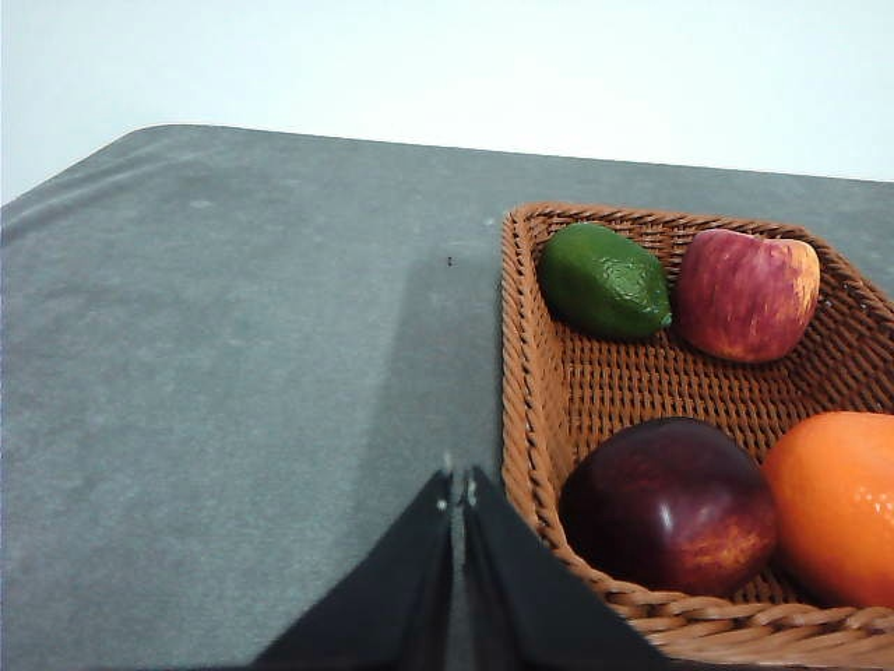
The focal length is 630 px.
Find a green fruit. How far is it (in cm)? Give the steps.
Location: (604, 285)
Edges: (542, 253), (671, 317)
Size in pixels = √((671 - 542)² + (317 - 253)²) = 144 px
Actual size ≈ 8.1 cm
Depth = focal length × actual size / size in pixels = 630 × 8.1 / 144 = 35.4 cm
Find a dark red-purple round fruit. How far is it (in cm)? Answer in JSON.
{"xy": [665, 509], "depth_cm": 19.5}
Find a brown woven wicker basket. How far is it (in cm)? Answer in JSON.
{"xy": [576, 387], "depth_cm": 33.3}
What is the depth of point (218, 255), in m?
0.452
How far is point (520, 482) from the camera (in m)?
0.200
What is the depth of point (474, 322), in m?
0.402
